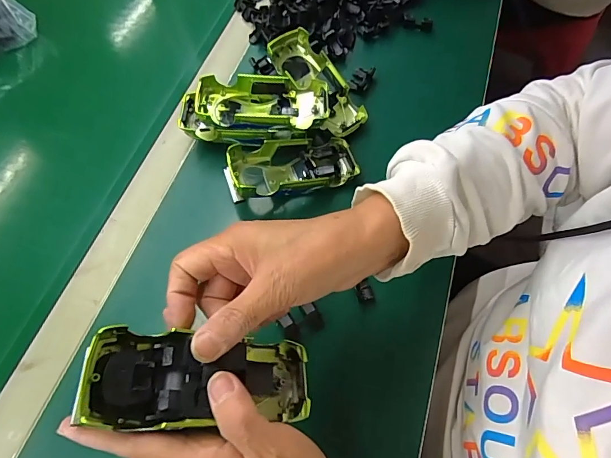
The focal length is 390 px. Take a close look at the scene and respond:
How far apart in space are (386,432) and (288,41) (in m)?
0.42

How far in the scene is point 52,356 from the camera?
1.123 ft

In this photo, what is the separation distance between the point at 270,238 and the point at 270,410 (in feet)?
0.38

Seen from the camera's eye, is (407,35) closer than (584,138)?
No

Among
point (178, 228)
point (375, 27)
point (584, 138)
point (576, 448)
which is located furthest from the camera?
point (375, 27)

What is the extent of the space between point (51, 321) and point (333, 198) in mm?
286

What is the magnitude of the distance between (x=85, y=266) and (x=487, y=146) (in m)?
0.36

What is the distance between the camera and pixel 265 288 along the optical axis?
0.22m

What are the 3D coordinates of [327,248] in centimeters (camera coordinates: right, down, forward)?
(1.3, 1.2, 23.0)

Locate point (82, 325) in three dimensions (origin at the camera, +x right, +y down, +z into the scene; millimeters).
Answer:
(-200, 87, 353)

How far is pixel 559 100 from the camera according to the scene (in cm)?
28.2

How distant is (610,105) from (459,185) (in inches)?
4.37

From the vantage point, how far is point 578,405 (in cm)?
20.7

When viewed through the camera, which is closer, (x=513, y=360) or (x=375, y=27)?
(x=513, y=360)

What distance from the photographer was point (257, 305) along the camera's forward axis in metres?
0.22

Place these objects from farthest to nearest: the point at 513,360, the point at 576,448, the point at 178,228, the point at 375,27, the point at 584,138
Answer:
the point at 375,27, the point at 178,228, the point at 513,360, the point at 584,138, the point at 576,448

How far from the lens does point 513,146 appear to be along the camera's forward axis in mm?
272

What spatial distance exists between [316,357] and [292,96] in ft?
0.89

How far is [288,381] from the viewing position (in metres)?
0.27

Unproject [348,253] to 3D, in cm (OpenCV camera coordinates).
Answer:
(2.6, 1.5, 23.3)

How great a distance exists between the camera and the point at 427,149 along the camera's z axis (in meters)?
0.27

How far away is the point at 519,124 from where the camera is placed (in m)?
0.28
